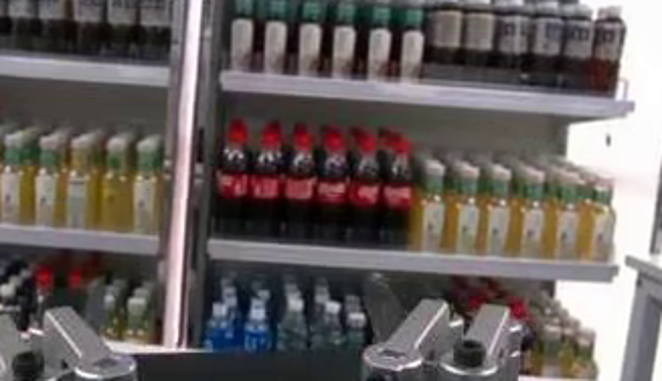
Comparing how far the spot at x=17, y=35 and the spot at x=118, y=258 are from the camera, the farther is the spot at x=118, y=258.
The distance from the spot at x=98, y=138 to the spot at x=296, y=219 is 0.5 metres.
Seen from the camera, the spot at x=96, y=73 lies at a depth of 1.4 metres.
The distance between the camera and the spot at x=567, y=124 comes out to 1.8 metres.
